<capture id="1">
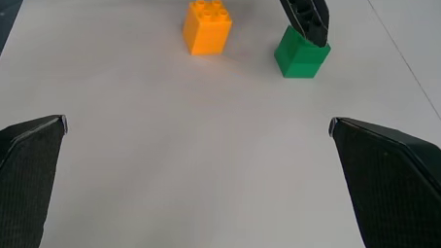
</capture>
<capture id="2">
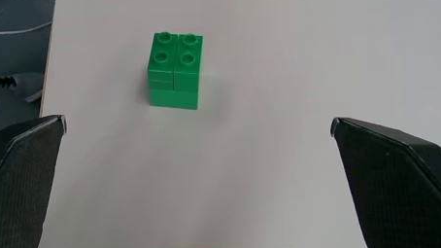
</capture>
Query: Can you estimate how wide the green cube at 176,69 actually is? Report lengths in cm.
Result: 3.0 centimeters
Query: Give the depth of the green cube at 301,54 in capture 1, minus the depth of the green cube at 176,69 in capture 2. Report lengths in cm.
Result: 10.9 centimeters
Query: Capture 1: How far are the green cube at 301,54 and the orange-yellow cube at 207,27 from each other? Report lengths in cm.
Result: 8.5 centimeters
